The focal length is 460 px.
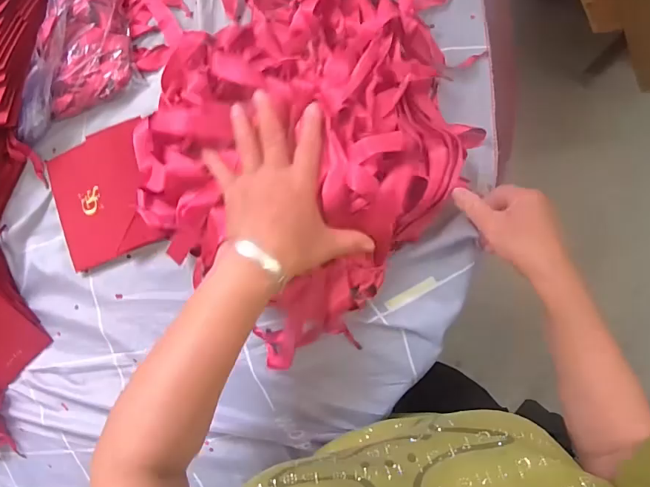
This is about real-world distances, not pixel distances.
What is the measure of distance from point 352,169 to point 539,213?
178mm

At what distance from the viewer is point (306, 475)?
273mm

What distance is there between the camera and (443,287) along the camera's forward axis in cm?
45.5

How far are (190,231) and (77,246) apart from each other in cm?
18.3

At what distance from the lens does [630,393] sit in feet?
1.08

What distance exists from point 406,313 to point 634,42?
2.698 ft

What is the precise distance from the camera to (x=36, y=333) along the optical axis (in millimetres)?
485

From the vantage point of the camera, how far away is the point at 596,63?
120.5cm

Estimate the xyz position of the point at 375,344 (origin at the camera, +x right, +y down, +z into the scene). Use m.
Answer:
(0.052, 0.106, 0.469)

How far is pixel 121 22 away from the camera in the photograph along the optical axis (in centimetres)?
45.9

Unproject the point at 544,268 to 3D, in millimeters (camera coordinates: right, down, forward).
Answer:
(189, 24, 362)

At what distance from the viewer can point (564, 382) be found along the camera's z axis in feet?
1.21

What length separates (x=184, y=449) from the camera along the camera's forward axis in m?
0.31

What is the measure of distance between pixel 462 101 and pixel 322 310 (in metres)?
0.26

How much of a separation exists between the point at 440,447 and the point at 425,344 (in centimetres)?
19.1

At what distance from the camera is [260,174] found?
0.38m

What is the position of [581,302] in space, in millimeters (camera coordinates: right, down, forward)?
(221, 55, 350)
